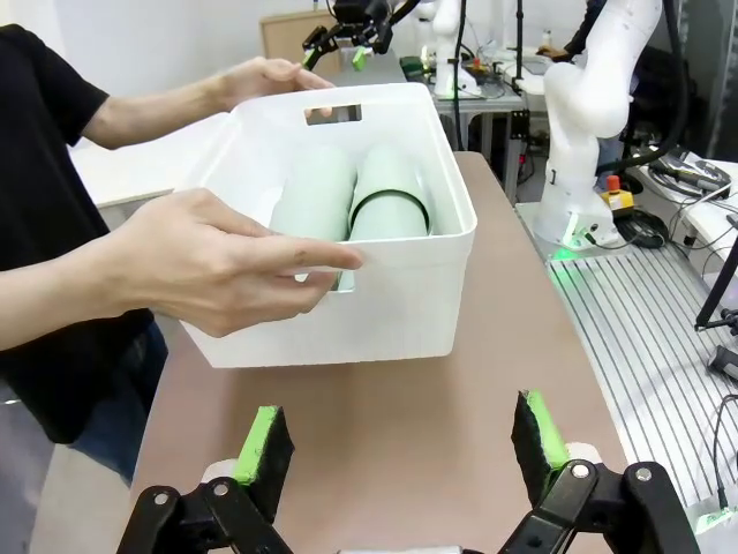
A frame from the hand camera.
In the real scene, the point at column 253, row 47 and the point at column 623, row 396 are separated by one hundred thirty-seven inches, point to point.
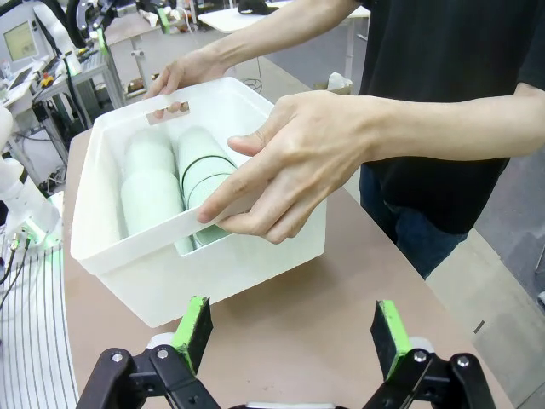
In the real scene, the point at column 265, row 262 and the point at column 287, row 314 are separated by six inches, point to point.
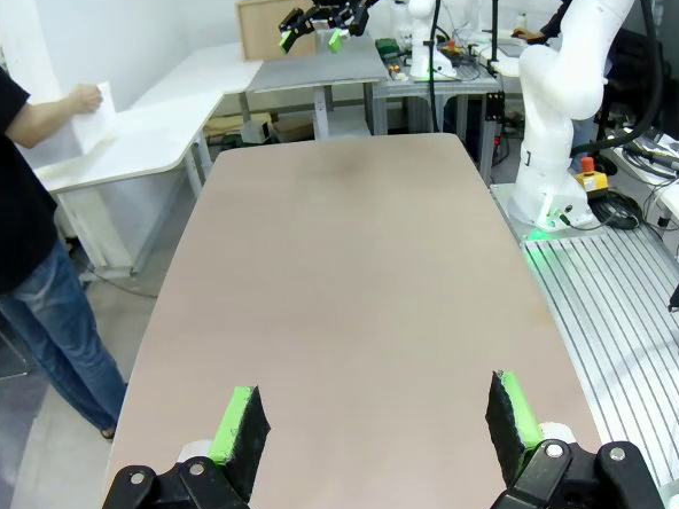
In the real scene, the basket at column 94, row 119 and the point at column 496, row 347 are separated by fifty-five inches, point to point.
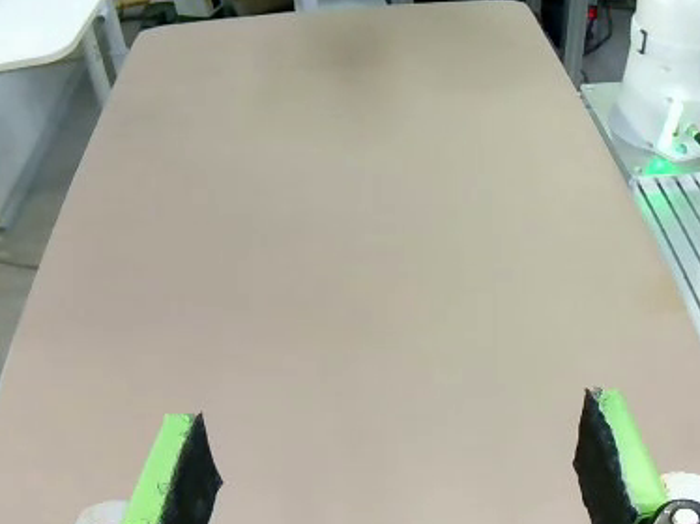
In the real scene, the point at column 549, row 141 and the bare tabletop at column 343, row 242 are separated by eleven inches, point to point.
